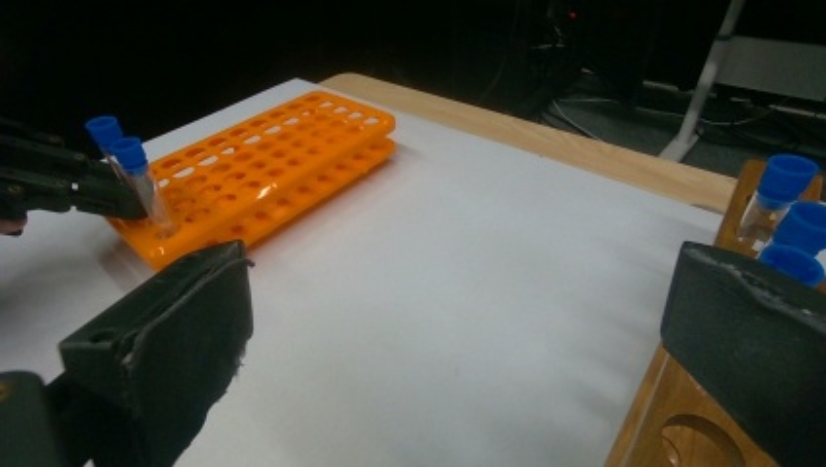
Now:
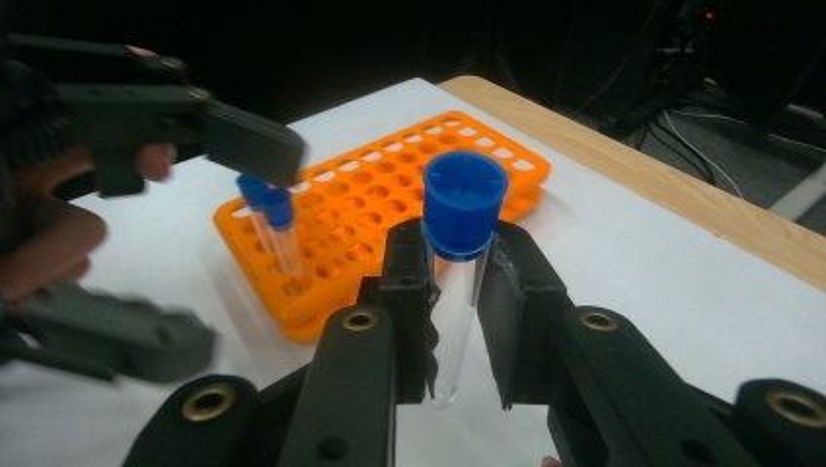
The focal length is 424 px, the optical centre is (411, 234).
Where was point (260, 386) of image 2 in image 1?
hidden
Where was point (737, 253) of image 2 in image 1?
[554, 166]
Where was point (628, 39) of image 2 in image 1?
[503, 39]
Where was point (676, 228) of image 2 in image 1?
[509, 156]
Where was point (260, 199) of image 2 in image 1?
[112, 146]
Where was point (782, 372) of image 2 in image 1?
[580, 237]
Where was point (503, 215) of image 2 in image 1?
[359, 164]
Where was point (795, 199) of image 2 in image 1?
[666, 158]
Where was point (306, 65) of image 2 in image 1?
[204, 94]
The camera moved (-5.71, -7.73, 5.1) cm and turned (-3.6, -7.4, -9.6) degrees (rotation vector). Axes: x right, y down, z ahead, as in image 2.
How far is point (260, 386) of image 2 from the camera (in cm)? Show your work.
Same point in image 1: hidden, so can't triangulate
Estimated depth ≈ 26.4 cm
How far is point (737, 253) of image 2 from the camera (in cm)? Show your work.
Same point in image 1: (554, 166)
Lens distortion: small
Corrected for the turn = (554, 166) rotated by (3.6, 7.4, 9.6) degrees = (632, 165)
Parallax in x = 632 - 737 = -105 px
Pixels from centre = 632 - 411 = 221 px
Depth = (focal length · move right - pixels from centre · move ahead) / parallax = (424 · (-5.71) - 221 · 5.1) / (-105) = (-2421.04 - 1127.1) / (-105) = -3548.14 / (-105) = 33.8 cm
